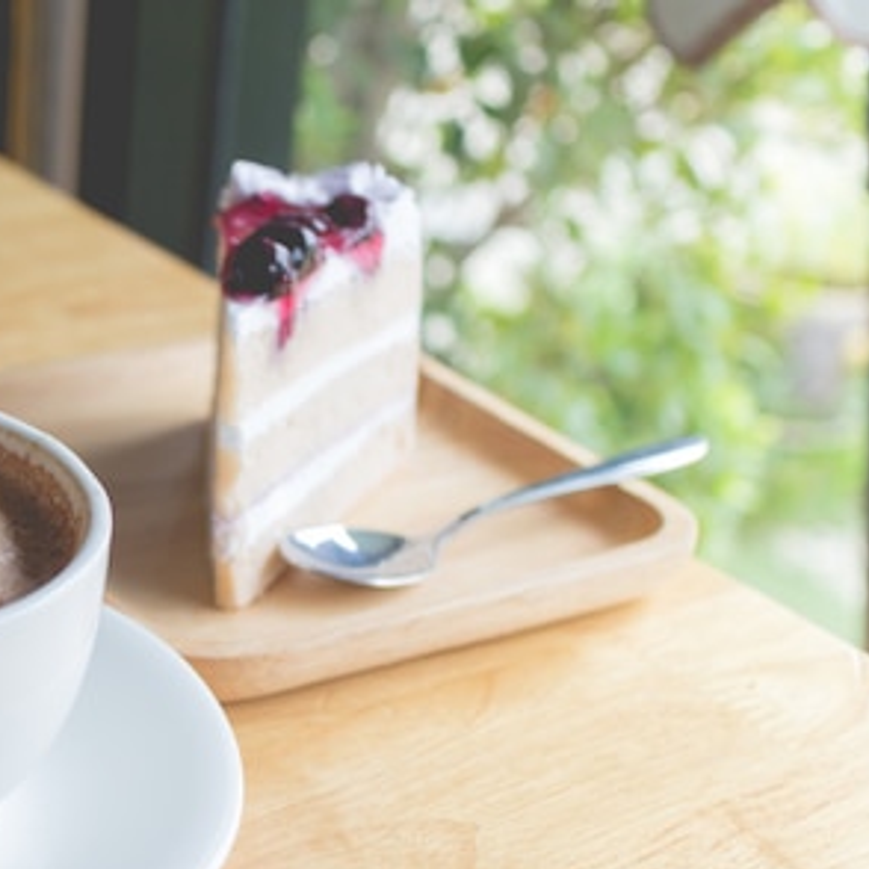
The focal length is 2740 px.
Not the pixel distance, the real one: how far is the wooden serving tray at (x=424, y=492) from the slice of cake at (x=305, y=359)? No need to be exact. -> 2 inches
